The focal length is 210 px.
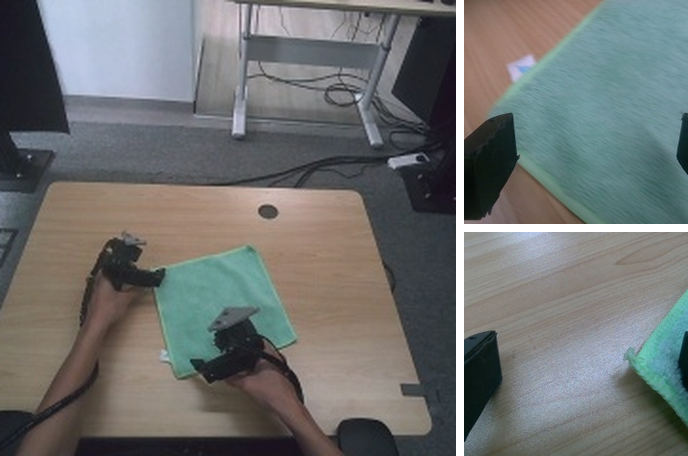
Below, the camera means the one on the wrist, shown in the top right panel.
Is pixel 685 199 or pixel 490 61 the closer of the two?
pixel 685 199

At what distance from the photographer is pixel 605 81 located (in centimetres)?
14.3

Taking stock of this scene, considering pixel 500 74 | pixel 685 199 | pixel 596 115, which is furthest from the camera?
pixel 500 74

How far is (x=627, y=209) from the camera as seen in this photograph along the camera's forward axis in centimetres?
10.8

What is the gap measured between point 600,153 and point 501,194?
61 millimetres

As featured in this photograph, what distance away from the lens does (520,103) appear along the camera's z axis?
0.462ft

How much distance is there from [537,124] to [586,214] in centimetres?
6.0

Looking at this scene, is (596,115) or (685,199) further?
(596,115)

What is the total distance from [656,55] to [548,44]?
0.08 meters

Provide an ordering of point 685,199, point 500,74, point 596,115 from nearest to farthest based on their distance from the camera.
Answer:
point 685,199, point 596,115, point 500,74

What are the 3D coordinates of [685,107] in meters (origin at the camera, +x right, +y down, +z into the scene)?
(0.070, -0.003, 0.130)

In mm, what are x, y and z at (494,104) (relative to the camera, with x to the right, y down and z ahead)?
(-56, -5, 142)

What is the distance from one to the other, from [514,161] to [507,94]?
0.219 feet

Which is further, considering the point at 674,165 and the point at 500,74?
the point at 500,74

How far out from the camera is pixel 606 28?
0.17m

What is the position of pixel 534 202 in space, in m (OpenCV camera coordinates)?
(-0.023, 0.050, 0.113)

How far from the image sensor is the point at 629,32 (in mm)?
161

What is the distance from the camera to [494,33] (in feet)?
0.57

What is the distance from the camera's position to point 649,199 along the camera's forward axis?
0.357 ft

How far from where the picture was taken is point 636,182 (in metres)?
0.11

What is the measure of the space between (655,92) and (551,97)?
0.07 m

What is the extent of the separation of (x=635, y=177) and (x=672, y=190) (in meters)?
0.02

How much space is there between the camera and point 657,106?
0.432 ft
